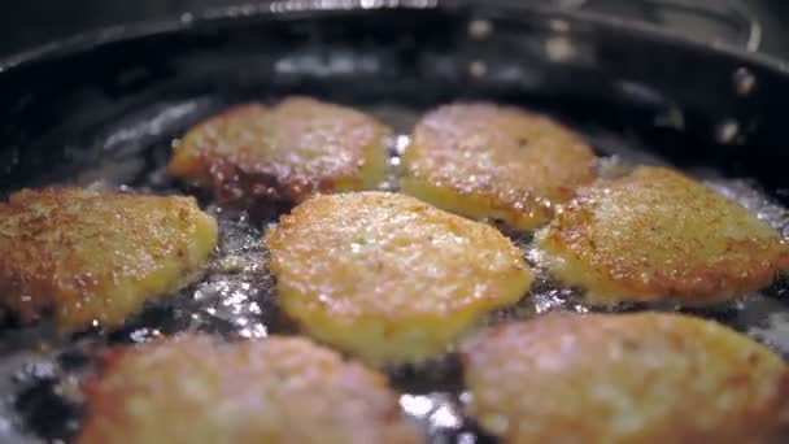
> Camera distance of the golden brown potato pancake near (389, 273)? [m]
0.37 m
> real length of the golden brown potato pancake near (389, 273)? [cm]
8 cm
